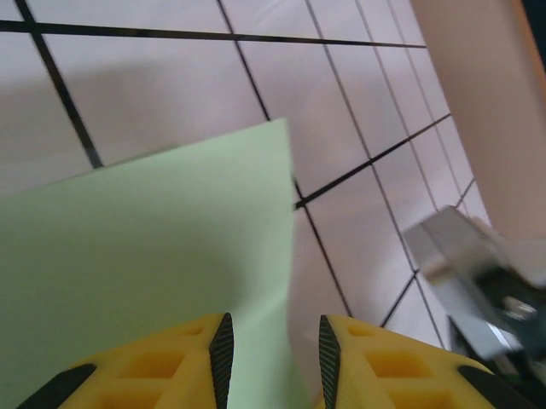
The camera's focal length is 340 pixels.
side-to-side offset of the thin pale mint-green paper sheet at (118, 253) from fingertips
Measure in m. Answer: Left by 0.055 m
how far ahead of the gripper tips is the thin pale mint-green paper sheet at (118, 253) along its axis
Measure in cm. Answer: 2.8 cm
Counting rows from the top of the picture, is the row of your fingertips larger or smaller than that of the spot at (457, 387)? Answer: Smaller
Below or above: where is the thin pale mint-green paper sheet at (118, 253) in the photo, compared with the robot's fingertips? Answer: Above
